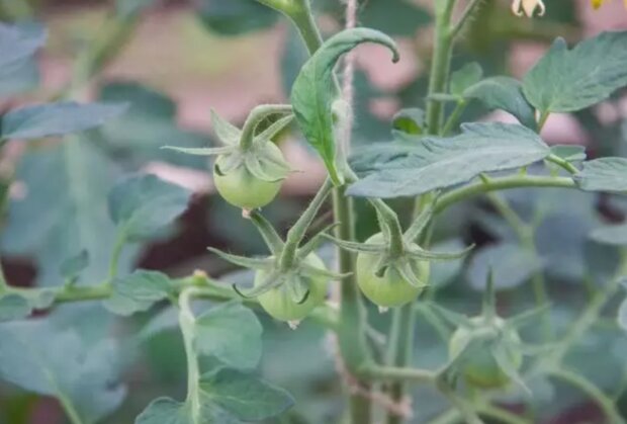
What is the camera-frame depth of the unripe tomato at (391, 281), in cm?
64.3
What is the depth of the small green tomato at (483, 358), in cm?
72.4
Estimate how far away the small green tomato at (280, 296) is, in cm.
65.2
